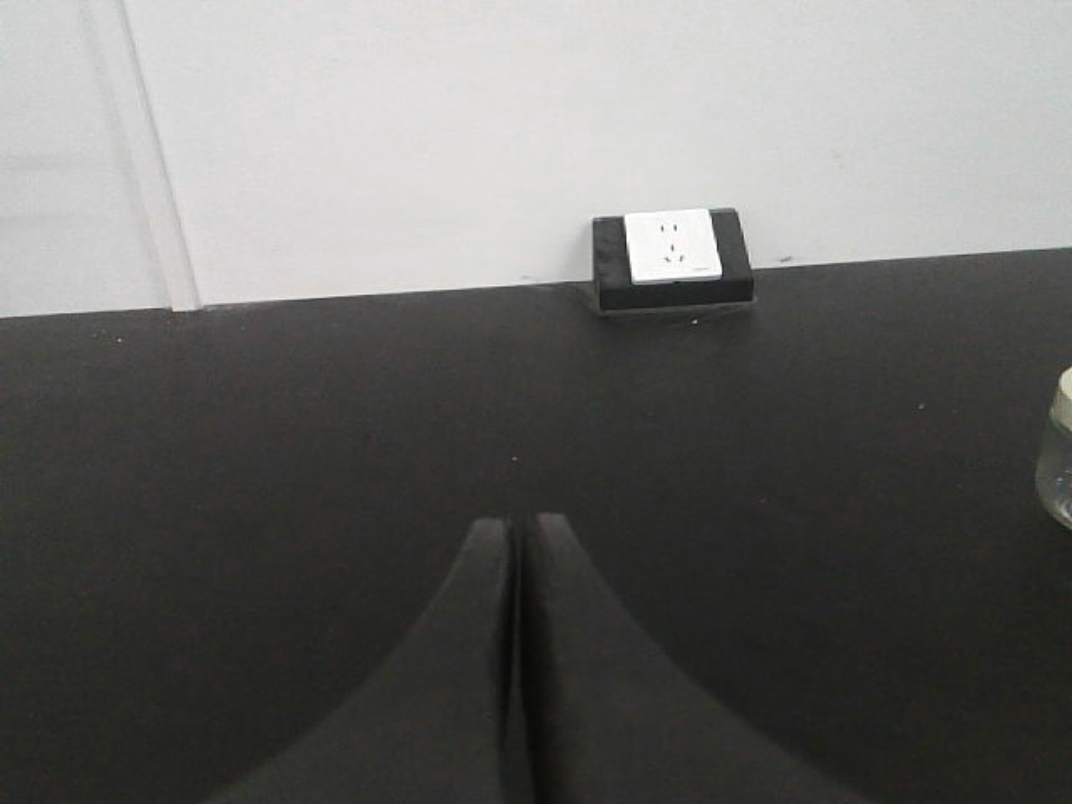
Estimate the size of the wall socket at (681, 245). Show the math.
Actual size ≈ 8.4 cm
Edges: (629, 249), (716, 243)
Apparent size = √((716 − 629)² + (249 − 243)²) = 87 px
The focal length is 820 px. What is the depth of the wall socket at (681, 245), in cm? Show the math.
Distance from the camera = focal length × actual size / apparent size = 820 × 8.4 / 87 = 79.2 cm
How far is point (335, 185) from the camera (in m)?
0.827
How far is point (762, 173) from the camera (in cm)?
82.9
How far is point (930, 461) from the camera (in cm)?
52.8
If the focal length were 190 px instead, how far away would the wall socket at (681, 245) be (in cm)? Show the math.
Distance from the camera = focal length × actual size / apparent size = 190 × 8.4 / 87 = 18.3 cm
